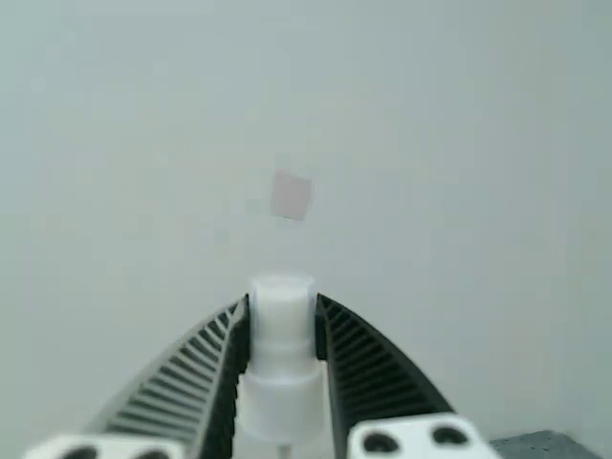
The depth of the spot at pixel (549,234) is 75.2 cm.
Of the two, the spot at pixel (552,57) and the spot at pixel (87,229), the farther is the spot at pixel (552,57).
From the lens, the spot at pixel (529,325) is about 74.5 cm away.
The actual distance between the spot at pixel (549,234) and the spot at pixel (87,229) is close to 72.0 cm.
The spot at pixel (337,174) sits 59.6 cm from the camera.
